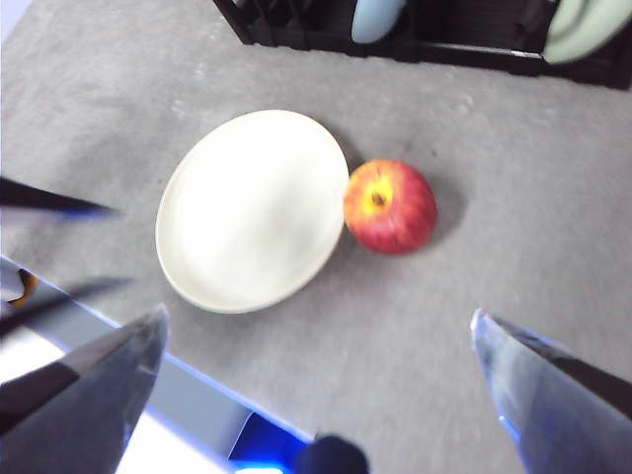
**At which pixel can you see the plate, and how far away, in centimetres?**
x=252, y=207, 44 cm

**What's the z-distance of the point at x=190, y=224 from the camera? [centimetres] A rough figure will do. Reply in plain English.**
The point at x=190, y=224 sits about 46 cm away.

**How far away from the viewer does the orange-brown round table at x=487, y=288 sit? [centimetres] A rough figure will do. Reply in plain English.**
I can't see the orange-brown round table here.

